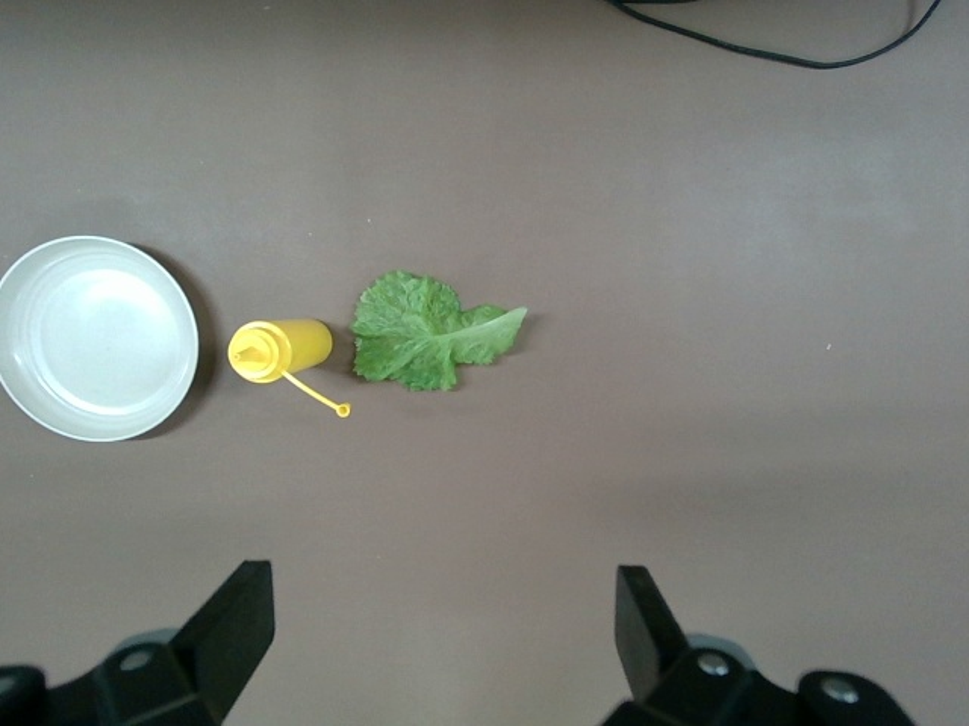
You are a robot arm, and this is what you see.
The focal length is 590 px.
[request] Suppose someone pokes the glossy yellow squeeze bottle at <282, 351> so it slides right in the picture; does it go away from the centre or toward the centre of the frame?
[reply] toward the centre
[request] To protect a centred gripper from the glossy yellow squeeze bottle at <282, 351>, on which side should a bumper pad go, left or right?
[reply] left
